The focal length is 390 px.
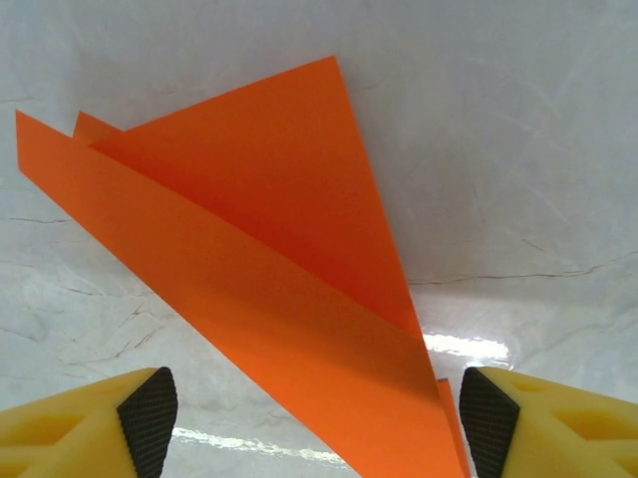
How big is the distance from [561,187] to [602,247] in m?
0.022

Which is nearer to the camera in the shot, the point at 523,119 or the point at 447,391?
the point at 523,119

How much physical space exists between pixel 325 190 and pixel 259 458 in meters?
0.101

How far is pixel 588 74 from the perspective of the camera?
3.74 inches

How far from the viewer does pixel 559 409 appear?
7.0 centimetres

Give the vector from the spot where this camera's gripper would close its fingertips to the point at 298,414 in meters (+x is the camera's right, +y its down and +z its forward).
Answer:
(-0.005, 0.018, 0.027)

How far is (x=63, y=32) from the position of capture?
10.1 cm

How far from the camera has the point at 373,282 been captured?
0.358ft

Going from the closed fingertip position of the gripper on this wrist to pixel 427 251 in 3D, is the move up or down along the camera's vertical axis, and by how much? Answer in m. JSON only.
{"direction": "up", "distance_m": 0.032}

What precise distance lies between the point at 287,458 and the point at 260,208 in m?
0.092

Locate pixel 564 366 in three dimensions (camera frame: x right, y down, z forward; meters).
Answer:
(0.078, 0.039, 0.119)

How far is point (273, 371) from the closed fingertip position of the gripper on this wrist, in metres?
0.024

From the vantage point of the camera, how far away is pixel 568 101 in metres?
0.097

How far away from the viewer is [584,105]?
9.7cm

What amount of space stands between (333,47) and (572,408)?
0.094m

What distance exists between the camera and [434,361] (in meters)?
0.122

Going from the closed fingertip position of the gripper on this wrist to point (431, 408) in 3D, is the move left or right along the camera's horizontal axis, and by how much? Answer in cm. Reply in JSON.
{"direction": "right", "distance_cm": 3.2}

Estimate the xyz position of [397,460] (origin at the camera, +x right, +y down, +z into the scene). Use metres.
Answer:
(0.025, 0.067, 0.118)

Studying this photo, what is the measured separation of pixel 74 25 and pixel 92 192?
0.043 meters

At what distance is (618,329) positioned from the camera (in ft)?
0.375

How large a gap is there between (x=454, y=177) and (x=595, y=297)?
56 mm

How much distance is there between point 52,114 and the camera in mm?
107

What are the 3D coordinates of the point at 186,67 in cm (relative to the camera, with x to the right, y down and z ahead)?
(-3.3, -4.5, 10.1)

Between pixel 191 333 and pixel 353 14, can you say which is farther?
pixel 191 333

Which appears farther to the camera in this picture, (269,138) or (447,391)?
(447,391)
